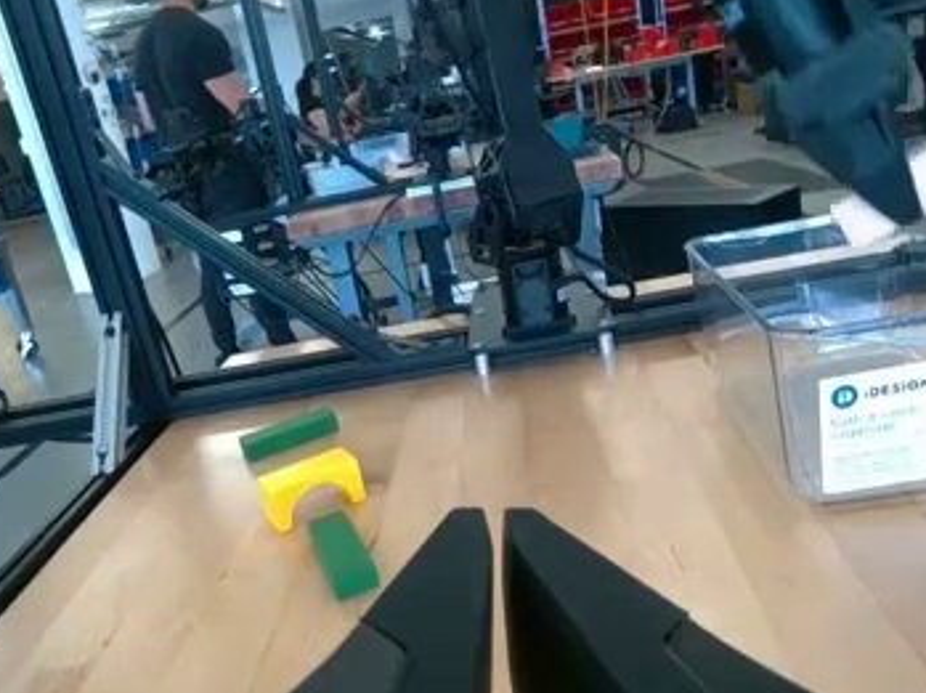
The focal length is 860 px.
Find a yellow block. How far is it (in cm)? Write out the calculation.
Pixel: (330, 468)
Edge pixels: (263, 508), (359, 470)
Size in pixels = √((359 − 263)² + (508 − 470)²) = 103 px
Real size ≈ 6.4 cm
Distance from the camera = focal length × real size / size in pixels = 860 × 6.4 / 103 = 53.4 cm
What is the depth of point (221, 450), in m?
0.688
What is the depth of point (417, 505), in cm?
52.7
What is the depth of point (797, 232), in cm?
62.9
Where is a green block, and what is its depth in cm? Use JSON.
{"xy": [348, 564], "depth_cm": 46.2}
